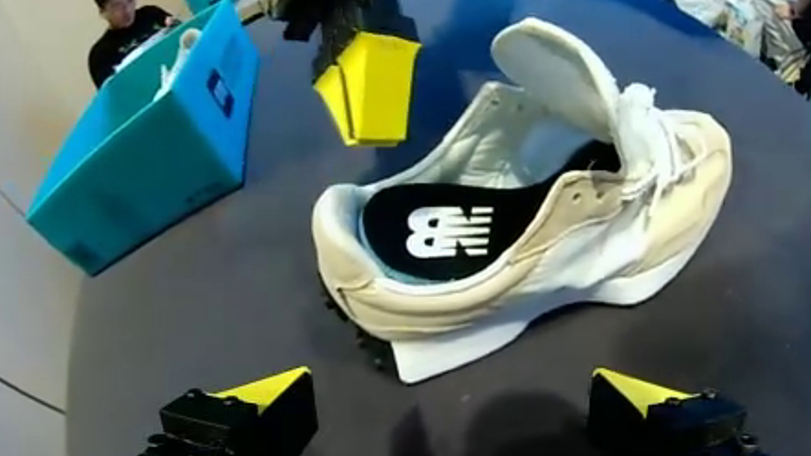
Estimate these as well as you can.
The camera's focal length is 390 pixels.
<question>Would it be a mistake to describe the shoe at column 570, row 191 as being to the right of the white logo in this photo?</question>
<answer>No.</answer>
<question>If the white logo tows the shoe behind it, which way is the pair heading in the image, right or left?</question>
<answer>Left.</answer>
